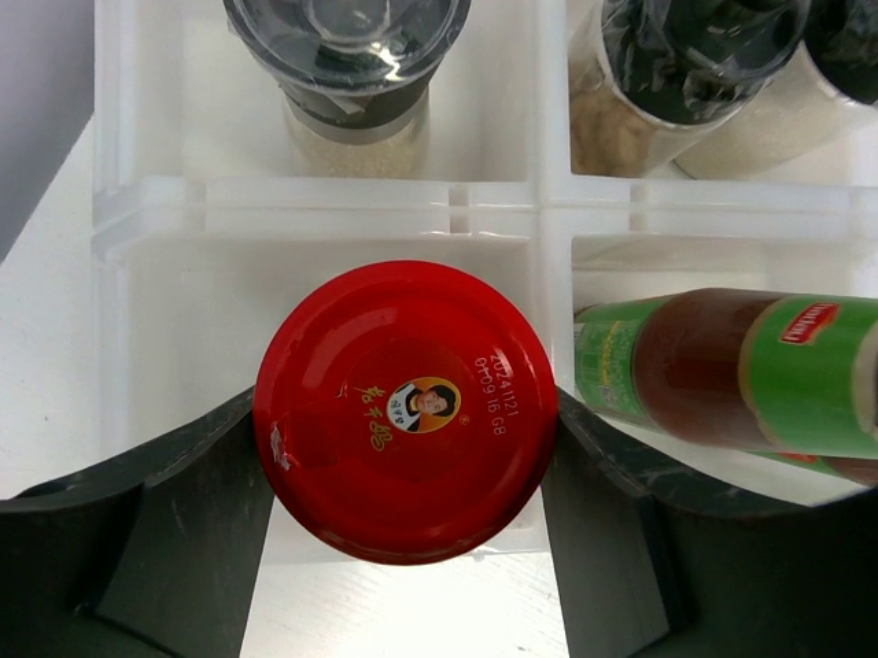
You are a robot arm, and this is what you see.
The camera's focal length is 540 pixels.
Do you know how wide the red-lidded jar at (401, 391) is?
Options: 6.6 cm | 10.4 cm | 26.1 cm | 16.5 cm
6.6 cm
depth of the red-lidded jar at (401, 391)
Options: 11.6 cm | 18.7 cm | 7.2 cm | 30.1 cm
11.6 cm
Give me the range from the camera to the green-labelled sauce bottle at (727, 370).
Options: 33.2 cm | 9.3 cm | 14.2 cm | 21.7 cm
14.2 cm
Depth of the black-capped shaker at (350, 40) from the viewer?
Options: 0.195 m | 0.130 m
0.130 m
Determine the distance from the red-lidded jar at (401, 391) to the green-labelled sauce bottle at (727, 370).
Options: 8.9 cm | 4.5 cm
8.9 cm
